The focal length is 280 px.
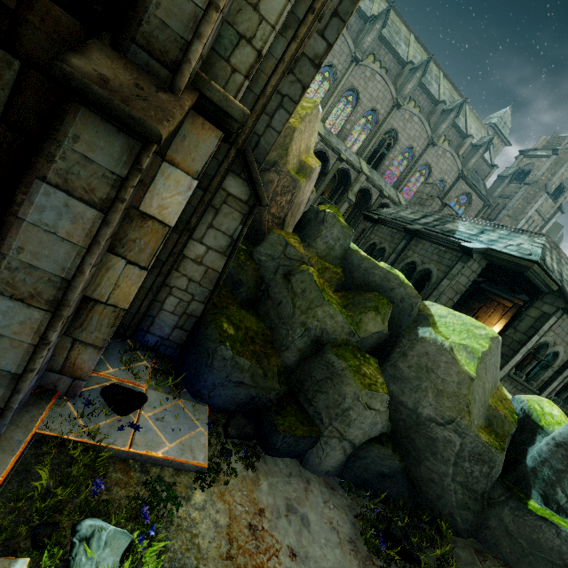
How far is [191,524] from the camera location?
142 inches

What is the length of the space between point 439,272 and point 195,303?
1130cm

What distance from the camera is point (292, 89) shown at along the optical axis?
4625mm

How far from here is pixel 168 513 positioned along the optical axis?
3.55 m

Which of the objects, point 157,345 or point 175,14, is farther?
point 157,345

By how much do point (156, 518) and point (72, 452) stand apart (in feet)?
4.24

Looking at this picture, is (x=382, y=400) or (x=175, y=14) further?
(x=382, y=400)

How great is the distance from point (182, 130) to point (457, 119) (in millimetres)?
44355

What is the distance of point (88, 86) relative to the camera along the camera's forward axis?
213 cm

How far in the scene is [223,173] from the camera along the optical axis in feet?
15.6

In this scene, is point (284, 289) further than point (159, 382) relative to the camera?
Yes

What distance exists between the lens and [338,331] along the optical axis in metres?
6.03

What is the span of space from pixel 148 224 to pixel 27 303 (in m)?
1.37

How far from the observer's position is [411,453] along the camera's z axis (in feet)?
18.5

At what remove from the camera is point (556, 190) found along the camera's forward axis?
38969 mm

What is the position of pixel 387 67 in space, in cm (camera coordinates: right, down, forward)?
(1118, -2346, 3070)

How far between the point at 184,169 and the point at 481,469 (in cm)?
710

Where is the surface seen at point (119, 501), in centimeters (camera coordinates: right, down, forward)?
(-195, 258, 336)

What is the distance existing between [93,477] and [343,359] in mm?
4175

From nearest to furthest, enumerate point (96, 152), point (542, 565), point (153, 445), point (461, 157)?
point (96, 152)
point (153, 445)
point (542, 565)
point (461, 157)

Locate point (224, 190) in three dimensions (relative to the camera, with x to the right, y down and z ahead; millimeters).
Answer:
(-1028, -1630, 4945)

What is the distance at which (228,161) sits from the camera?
15.3 feet

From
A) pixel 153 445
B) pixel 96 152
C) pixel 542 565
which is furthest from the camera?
pixel 542 565
